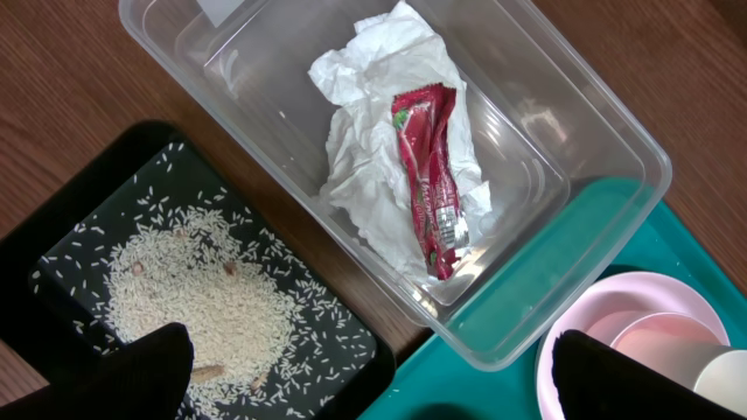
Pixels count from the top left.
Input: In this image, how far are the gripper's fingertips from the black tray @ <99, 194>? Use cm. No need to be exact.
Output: The black tray @ <99, 194> is 30 cm away.
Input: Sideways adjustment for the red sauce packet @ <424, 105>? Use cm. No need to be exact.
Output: Roughly 4 cm right for the red sauce packet @ <424, 105>.
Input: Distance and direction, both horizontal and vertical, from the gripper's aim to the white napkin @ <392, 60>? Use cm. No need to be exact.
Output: Move 1 cm right and 5 cm up to align with the white napkin @ <392, 60>.
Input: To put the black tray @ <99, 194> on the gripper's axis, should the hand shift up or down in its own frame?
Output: In gripper coordinates, the vertical direction toward the black tray @ <99, 194> is down.
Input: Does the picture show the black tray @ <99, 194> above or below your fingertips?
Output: The black tray @ <99, 194> appears above the fingertips in the picture.
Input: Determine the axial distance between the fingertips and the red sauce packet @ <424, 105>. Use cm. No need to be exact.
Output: That'd be 21 cm.
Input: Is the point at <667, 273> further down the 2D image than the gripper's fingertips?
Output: No.
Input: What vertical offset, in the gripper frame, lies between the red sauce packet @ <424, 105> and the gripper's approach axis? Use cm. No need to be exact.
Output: Approximately 2 cm up.
